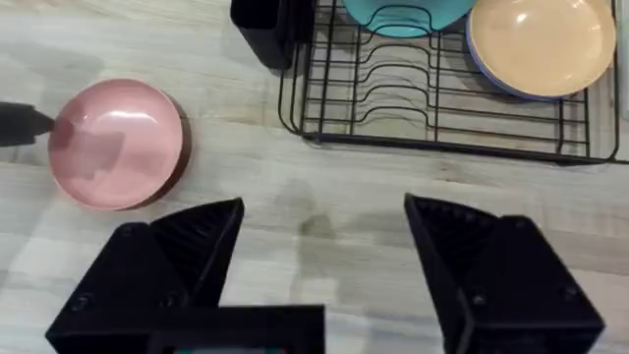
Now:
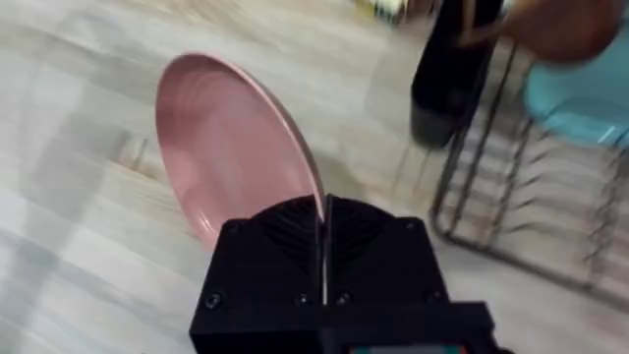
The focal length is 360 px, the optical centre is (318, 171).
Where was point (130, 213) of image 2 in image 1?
[20, 203]
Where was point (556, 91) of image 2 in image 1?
out of view
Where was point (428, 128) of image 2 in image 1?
[261, 46]
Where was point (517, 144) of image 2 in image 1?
[354, 53]
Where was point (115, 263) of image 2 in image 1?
[16, 252]
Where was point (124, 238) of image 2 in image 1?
[19, 227]
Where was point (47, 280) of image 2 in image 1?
out of view
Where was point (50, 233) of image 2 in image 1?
out of view
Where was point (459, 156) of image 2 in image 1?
[309, 75]
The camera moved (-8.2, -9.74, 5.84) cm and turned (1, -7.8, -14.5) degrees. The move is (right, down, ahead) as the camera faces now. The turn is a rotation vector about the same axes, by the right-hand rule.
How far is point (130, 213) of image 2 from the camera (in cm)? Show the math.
Match in image 1: (20, 203)
Lens distortion: small
With the camera's turn undone = (20, 203) rotated by (-1, 7.8, 14.5) degrees = (95, 143)
Disparity in y = 143 - 213 = -70 px
Pixels from centre = 143 - 171 = -28 px
Depth = (focal length * move down - pixels from centre * move ahead) / disparity = (360 * (-9.74) - (-28) * 5.84) / (-70) = (-3506.4 - (-163.52)) / (-70) = -3342.88 / (-70) = 47.8 cm
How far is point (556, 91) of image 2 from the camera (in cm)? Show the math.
Match in image 1: out of view, so can't triangulate
Estimated depth ≈ 39.6 cm
